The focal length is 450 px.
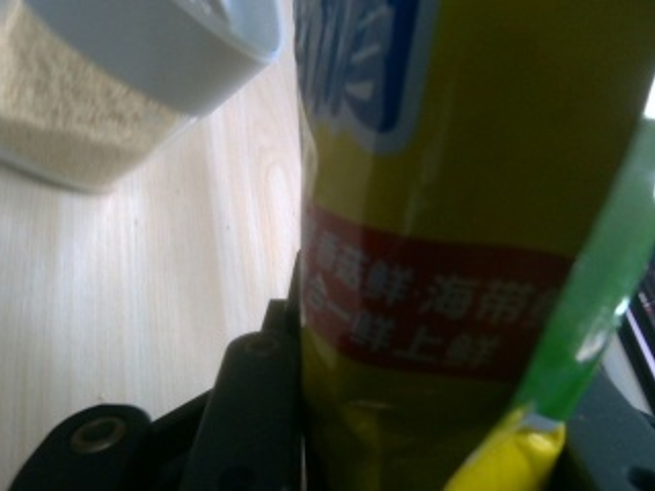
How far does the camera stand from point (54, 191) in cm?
17.9

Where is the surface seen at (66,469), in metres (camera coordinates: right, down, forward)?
(-0.033, 0.028, 0.056)

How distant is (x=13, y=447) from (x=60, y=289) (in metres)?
0.054

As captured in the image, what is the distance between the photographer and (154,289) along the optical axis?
0.199m

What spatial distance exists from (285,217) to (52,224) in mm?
149

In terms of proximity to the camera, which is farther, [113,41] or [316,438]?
[113,41]

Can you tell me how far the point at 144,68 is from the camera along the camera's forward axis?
5.45 inches

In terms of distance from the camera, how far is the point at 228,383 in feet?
0.231

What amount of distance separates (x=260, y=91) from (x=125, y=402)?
24.4 centimetres

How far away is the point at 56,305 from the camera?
0.535ft

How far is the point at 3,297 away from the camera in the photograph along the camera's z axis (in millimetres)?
151

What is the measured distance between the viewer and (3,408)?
13.9 cm

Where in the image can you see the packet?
(475, 236)

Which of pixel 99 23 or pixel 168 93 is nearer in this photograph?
pixel 99 23

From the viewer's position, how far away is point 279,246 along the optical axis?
0.927ft

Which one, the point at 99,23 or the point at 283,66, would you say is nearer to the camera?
the point at 99,23

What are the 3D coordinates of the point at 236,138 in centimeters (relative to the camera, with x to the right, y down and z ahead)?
(-5.9, -6.9, 28.9)

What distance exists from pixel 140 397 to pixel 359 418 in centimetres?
14.2
